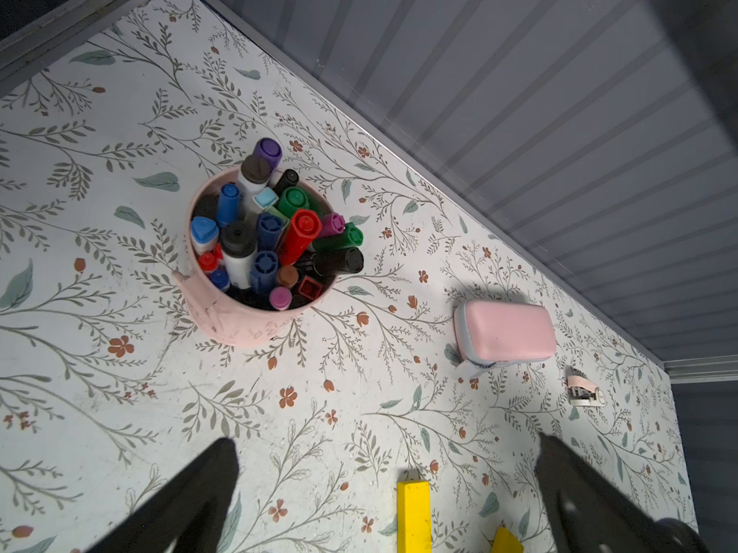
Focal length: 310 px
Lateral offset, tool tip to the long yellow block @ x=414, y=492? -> 0.028 m to the right.
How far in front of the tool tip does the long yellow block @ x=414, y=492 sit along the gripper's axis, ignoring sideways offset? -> 0.111 m.
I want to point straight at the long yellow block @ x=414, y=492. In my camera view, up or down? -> Down.
